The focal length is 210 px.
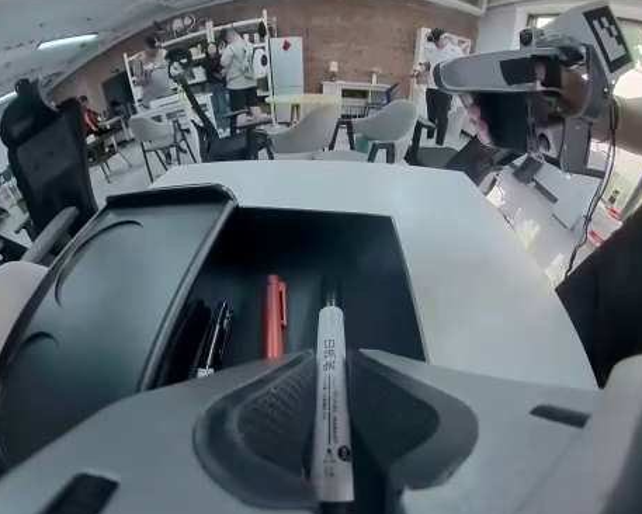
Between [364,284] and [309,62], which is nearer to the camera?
[364,284]

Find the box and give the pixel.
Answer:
(380, 273)

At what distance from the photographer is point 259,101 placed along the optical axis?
2.999 metres

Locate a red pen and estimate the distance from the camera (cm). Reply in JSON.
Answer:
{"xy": [273, 316], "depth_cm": 14.1}

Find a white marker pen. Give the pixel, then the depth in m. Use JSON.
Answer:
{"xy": [329, 399], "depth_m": 0.103}

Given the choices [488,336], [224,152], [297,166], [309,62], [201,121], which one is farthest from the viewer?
[309,62]

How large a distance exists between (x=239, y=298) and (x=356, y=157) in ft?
3.967

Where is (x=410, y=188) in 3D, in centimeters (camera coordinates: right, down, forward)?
(13.6, -10.3, 29.6)

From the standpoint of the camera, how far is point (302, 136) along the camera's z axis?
38.93 inches

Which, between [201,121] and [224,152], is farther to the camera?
[224,152]

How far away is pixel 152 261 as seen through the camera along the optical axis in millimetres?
108

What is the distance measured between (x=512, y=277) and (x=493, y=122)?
158 millimetres

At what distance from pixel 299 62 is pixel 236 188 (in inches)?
151.92

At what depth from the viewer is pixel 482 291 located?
0.171m

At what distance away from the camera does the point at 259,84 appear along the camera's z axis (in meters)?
2.821

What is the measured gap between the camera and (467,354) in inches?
5.25

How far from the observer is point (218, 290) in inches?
6.17

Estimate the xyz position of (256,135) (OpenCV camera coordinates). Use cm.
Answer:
(-36.2, -67.1, 104.7)

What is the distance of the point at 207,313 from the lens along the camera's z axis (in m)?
0.139

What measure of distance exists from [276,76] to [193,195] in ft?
13.135
